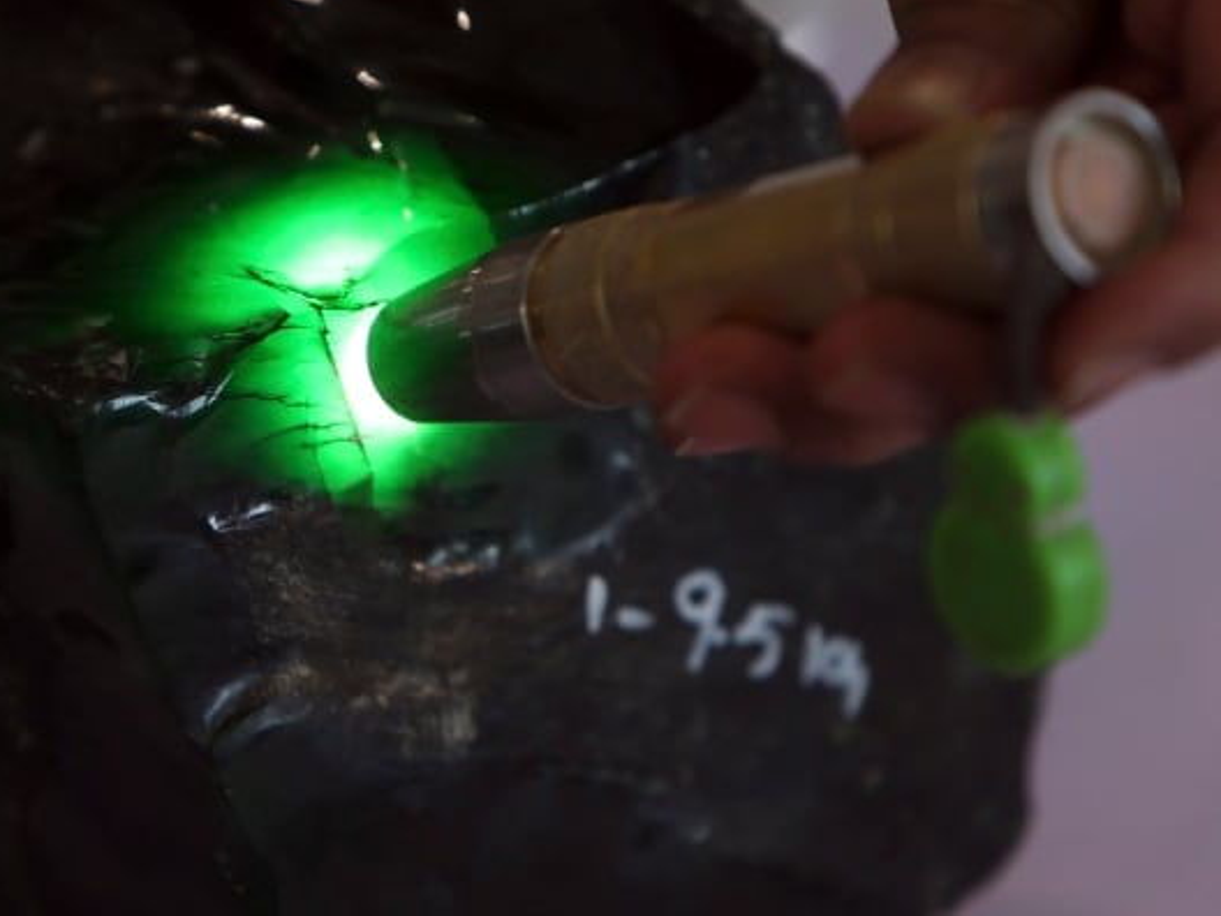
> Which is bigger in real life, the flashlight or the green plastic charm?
Out of the flashlight and the green plastic charm, the one that is bigger in person is the flashlight.
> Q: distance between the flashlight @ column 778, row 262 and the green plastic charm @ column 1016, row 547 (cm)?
Going straight from the flashlight @ column 778, row 262 to the green plastic charm @ column 1016, row 547 covers 4.8 cm.
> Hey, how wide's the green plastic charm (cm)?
The green plastic charm measures 2.0 cm across.
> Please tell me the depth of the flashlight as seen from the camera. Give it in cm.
In camera coordinates, the flashlight has a depth of 44.0 cm.
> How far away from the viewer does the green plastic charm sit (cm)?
The depth at the green plastic charm is 41.6 cm.
